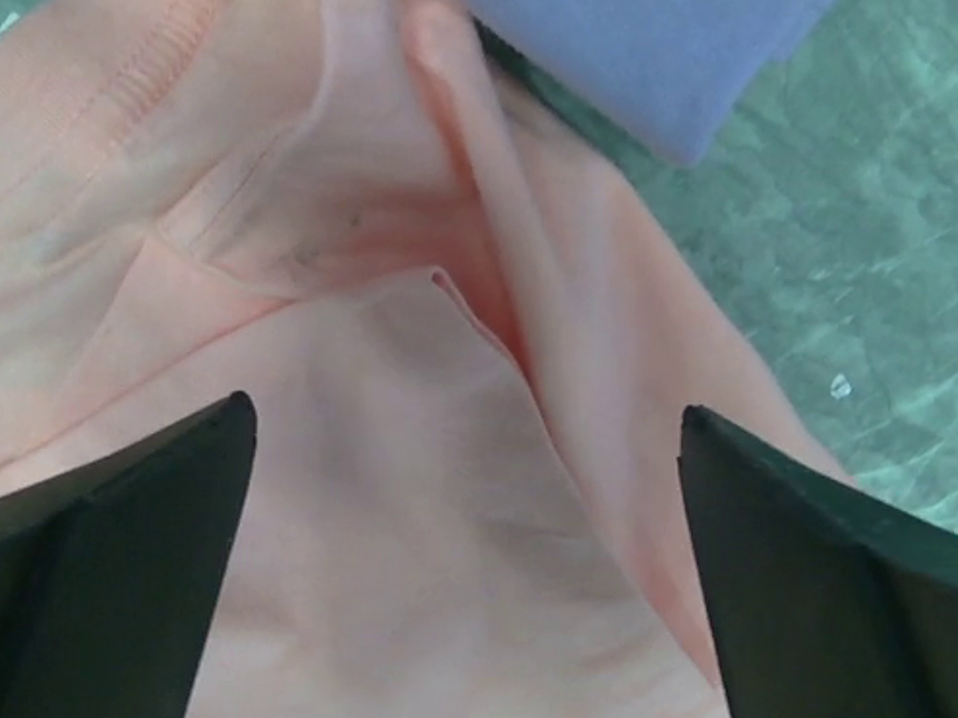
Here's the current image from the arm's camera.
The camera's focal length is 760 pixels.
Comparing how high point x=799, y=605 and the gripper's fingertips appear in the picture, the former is lower.
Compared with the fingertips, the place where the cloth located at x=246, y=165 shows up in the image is higher.
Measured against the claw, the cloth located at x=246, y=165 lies left.
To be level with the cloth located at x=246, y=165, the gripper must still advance 0.06 m.
